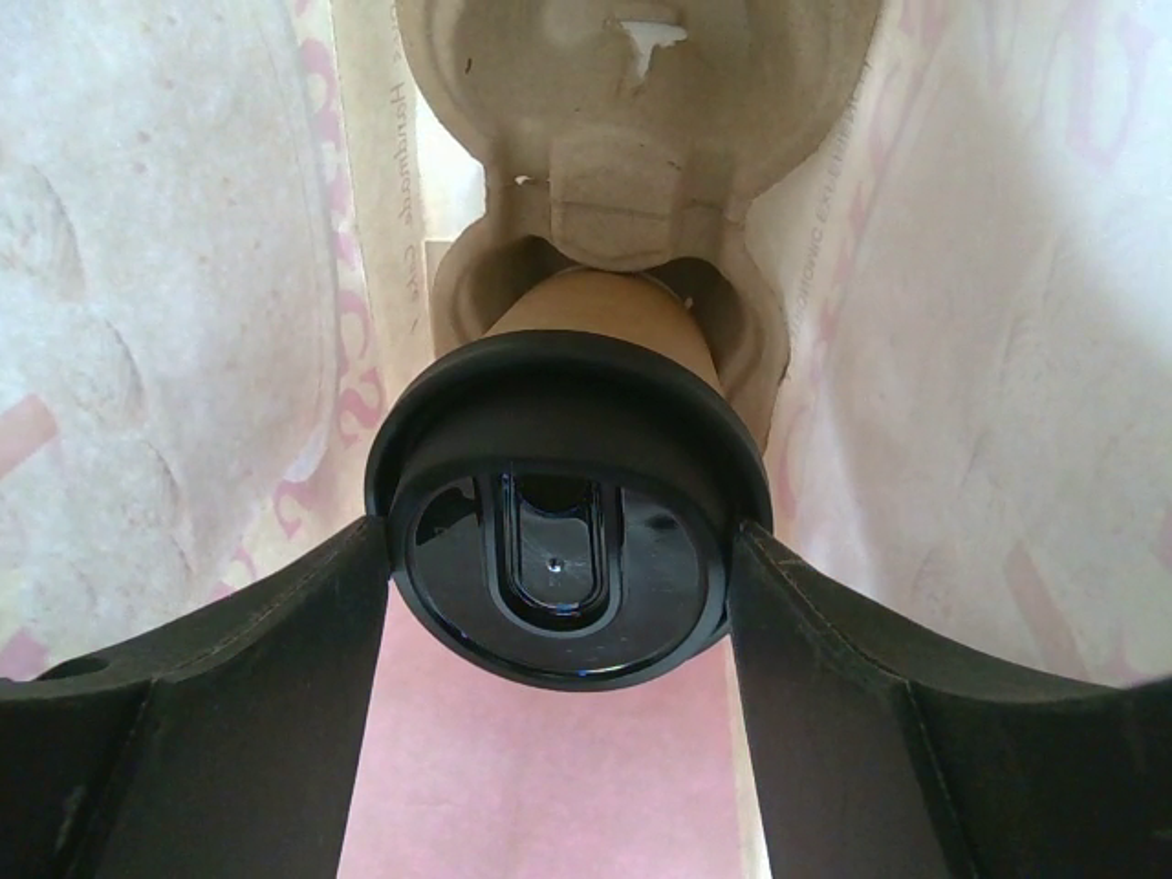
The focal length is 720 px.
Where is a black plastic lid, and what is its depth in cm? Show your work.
Location: (563, 484)
Edge pixels: (381, 430), (723, 575)
Size in the image = √((723 - 381)² + (575 - 430)²) = 371 px
True size ≈ 7.5 cm
Depth = focal length · true size / size in the image = 720 · 7.5 / 371 = 14.6 cm
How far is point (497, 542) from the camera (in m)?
0.14
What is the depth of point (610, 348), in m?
0.14
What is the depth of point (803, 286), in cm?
22.2
